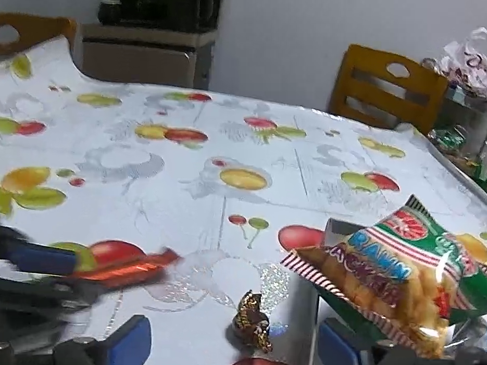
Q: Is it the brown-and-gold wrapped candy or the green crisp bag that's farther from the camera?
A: The brown-and-gold wrapped candy
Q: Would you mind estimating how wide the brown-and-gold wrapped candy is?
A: 2.3 centimetres
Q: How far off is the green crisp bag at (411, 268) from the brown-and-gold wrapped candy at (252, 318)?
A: 10.4 centimetres
